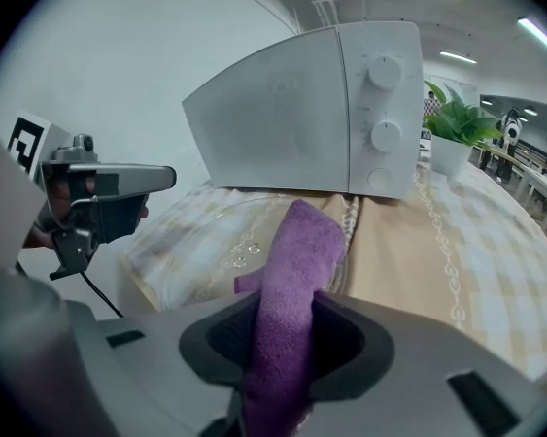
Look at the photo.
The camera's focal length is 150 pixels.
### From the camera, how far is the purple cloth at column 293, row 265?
Around 0.086 m.

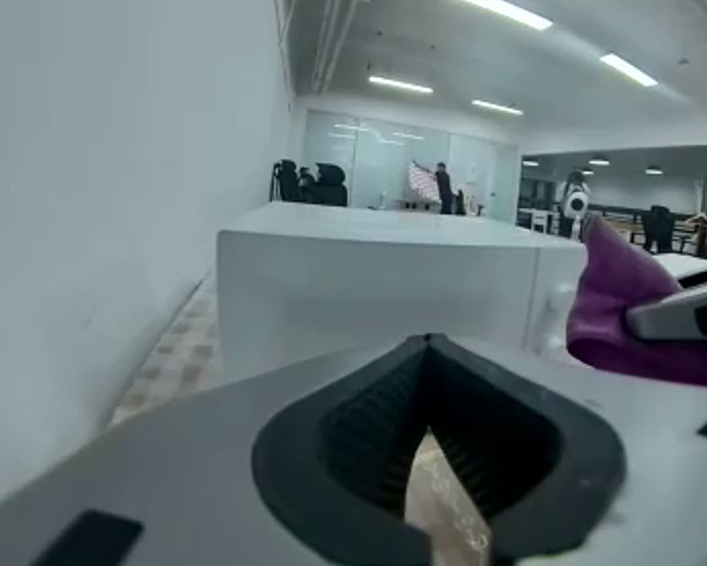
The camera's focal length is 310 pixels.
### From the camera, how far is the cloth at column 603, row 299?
Around 0.179 m.

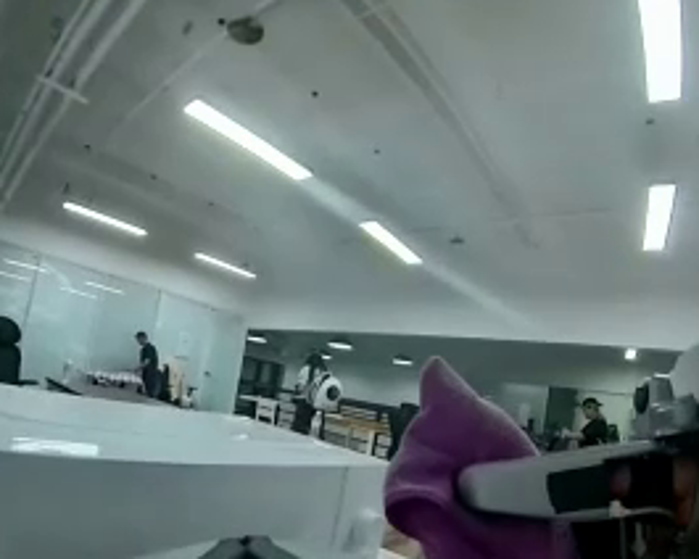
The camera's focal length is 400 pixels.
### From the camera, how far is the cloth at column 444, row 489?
Around 0.198 m.

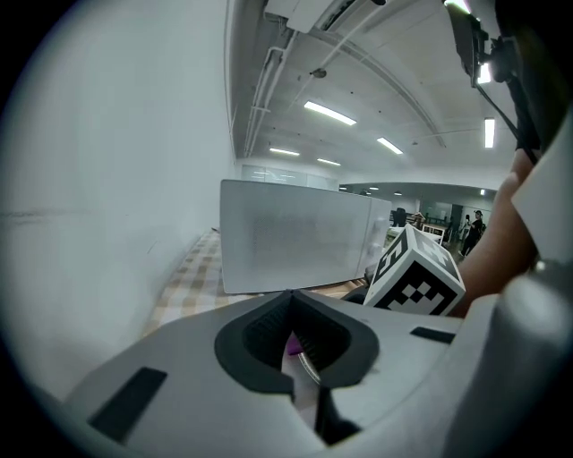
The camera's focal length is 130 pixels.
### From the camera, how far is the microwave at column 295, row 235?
Around 0.286 m.

